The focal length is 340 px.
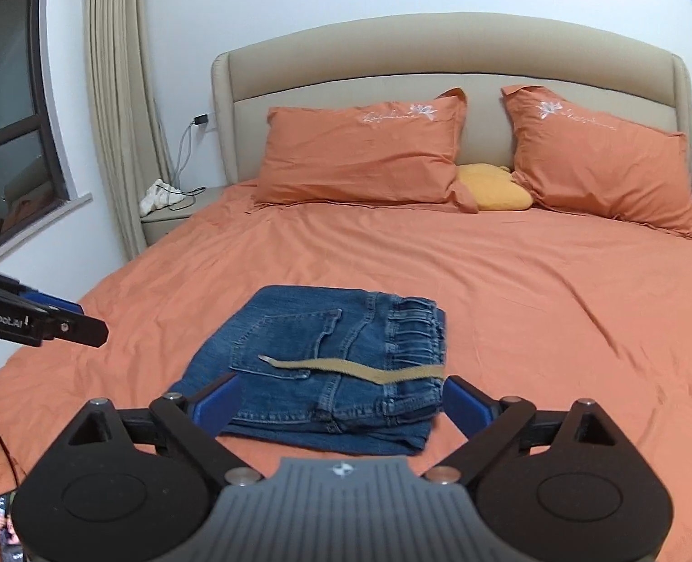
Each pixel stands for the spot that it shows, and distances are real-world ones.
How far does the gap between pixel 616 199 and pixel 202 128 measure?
1.821 meters

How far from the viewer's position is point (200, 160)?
1.614 metres

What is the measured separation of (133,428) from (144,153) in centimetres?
203.2

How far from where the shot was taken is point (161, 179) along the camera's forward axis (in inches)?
66.62

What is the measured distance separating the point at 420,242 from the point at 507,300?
25.7cm

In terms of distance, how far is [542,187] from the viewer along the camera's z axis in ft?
2.622

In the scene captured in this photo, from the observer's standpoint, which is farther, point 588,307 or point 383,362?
point 588,307

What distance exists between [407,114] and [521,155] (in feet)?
1.192

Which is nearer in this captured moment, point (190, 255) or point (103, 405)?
point (103, 405)

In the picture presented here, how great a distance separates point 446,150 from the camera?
0.861 meters

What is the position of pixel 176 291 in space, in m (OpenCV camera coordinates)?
(-0.378, 0.019, 0.683)

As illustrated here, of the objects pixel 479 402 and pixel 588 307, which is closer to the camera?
pixel 479 402

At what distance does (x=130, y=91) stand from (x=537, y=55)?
1957 mm

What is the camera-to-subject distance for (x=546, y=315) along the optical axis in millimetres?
491

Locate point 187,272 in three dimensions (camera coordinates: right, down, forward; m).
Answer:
(-0.388, -0.024, 0.760)

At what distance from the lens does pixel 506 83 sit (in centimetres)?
87.3

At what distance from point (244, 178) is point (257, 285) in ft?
2.889

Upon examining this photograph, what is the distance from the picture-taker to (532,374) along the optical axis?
15.82 inches

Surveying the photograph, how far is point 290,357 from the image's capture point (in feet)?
1.318

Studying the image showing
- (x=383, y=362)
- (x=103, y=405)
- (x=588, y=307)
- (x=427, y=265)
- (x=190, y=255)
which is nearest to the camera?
(x=103, y=405)

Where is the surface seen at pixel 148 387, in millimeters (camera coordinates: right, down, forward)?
(-315, 166, 450)

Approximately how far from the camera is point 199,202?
4.649 feet

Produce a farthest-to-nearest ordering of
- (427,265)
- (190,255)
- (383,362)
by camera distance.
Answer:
1. (190,255)
2. (427,265)
3. (383,362)
